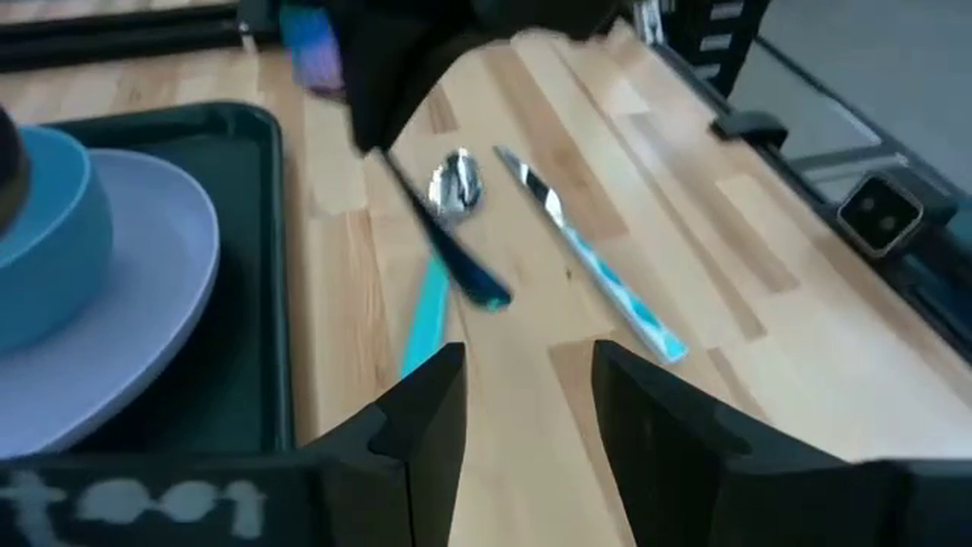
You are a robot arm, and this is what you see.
Operator: If the jaws kept going straight ahead, would they pass within 0.05 m of the knife seen at column 656, row 335?
Options: Yes | No
Robot: No
Operator: How far forward, along the gripper's axis, is the knife seen at column 656, row 335 from the tips of the jaws?
Options: 0.16 m | 0.08 m | 0.04 m
Robot: 0.16 m
Operator: Lateral offset, tool tip to the spoon seen at column 457, row 183?
Options: left by 0.03 m | right by 0.03 m
Robot: left by 0.03 m
